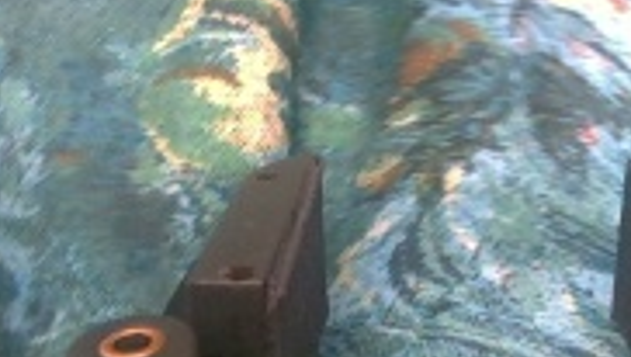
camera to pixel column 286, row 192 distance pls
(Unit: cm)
Estimated at 9.3 cm.

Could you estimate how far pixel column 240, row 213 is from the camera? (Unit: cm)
The camera is 8.9 cm from pixel column 240, row 213.

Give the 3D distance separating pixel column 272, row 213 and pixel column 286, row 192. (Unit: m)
The distance is about 0.005 m.

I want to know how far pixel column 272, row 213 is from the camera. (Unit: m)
The depth is 0.088 m.

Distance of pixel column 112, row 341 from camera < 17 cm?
yes

